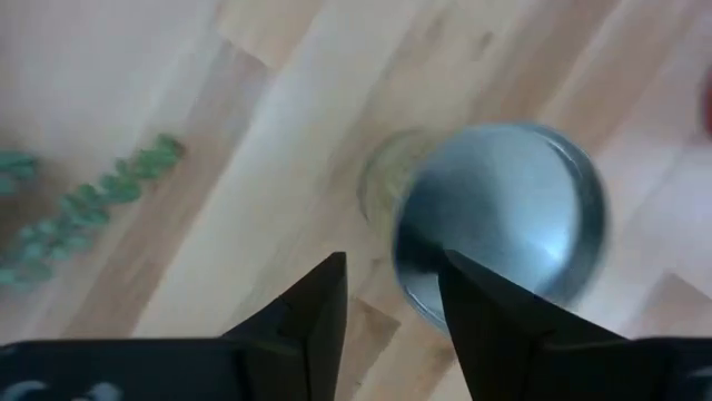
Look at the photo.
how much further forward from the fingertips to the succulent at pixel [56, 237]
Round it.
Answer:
Along the gripper's pointing direction, the succulent at pixel [56, 237] lies ahead of the fingertips by 2 in.
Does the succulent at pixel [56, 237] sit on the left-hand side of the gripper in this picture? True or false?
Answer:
True.
